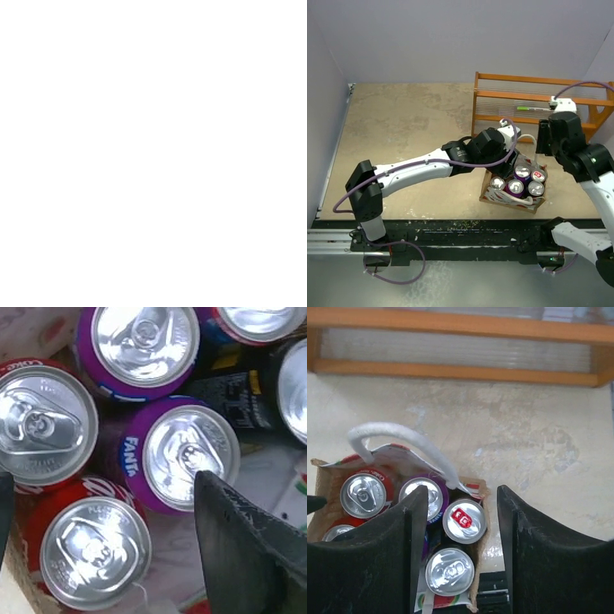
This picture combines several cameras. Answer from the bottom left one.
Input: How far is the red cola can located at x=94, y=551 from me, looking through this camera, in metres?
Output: roughly 0.203 metres
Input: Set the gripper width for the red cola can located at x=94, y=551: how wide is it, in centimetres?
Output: roughly 5.7 centimetres
